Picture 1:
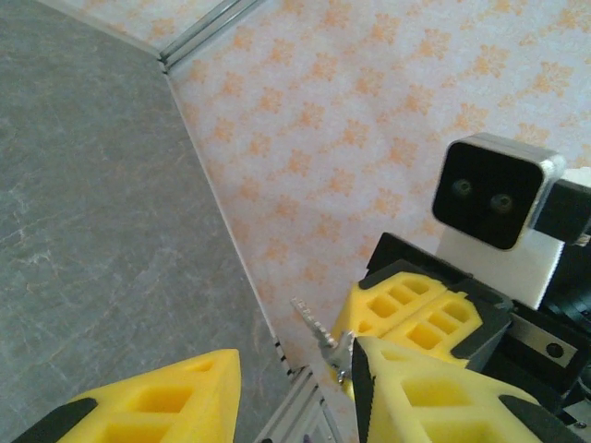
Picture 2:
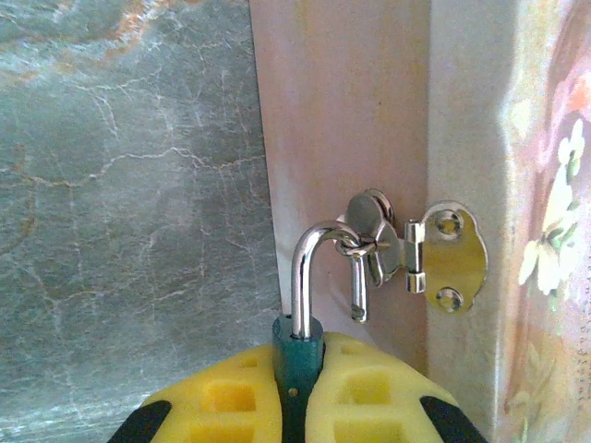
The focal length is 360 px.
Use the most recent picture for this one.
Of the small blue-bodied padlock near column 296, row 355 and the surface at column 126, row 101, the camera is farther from the surface at column 126, row 101.
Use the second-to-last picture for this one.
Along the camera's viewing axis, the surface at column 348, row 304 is 0.14 metres out.
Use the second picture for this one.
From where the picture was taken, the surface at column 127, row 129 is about 0.10 metres away.
